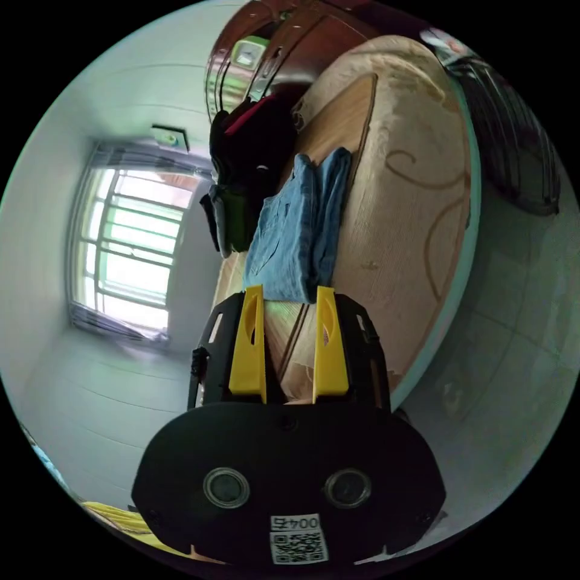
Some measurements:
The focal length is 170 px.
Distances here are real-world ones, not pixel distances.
[INFO] spatial distance pixel (183,240) to pixel (190,312): 4.0 feet
[INFO] pixel (180,199) depth value: 6.6 feet
[INFO] depth margin pixel (166,331) over pixel (249,429): 8.5 feet
[INFO] depth reading for pixel (137,325): 8.0 feet
[INFO] pixel (190,312) z distance from camera: 8.7 feet
[INFO] distance camera to pixel (183,240): 7.4 feet
[INFO] pixel (174,209) camera distance: 6.7 feet
